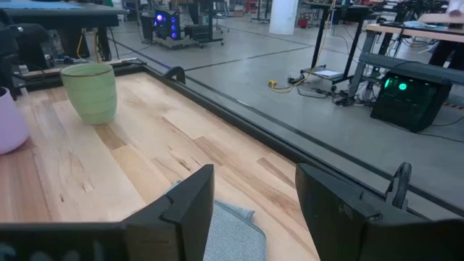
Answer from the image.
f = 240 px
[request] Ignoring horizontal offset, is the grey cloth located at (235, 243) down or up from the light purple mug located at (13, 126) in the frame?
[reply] down
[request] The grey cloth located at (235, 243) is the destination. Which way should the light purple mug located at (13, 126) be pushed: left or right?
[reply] right
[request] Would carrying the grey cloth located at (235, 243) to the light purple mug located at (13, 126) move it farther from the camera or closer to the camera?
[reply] farther
